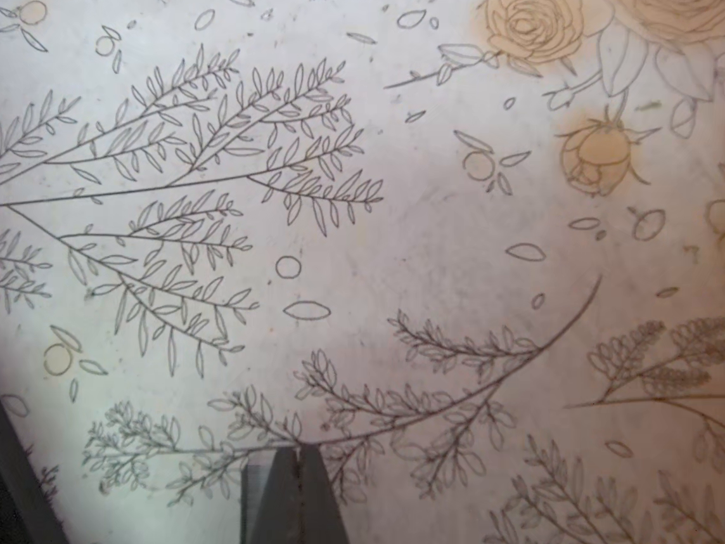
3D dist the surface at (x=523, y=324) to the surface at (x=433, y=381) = 1.0 inches
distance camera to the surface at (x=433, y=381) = 4.2 inches
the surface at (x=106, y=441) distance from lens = 3.9 inches
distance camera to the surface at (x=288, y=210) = 4.3 inches
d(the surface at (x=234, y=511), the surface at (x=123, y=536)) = 1.0 inches
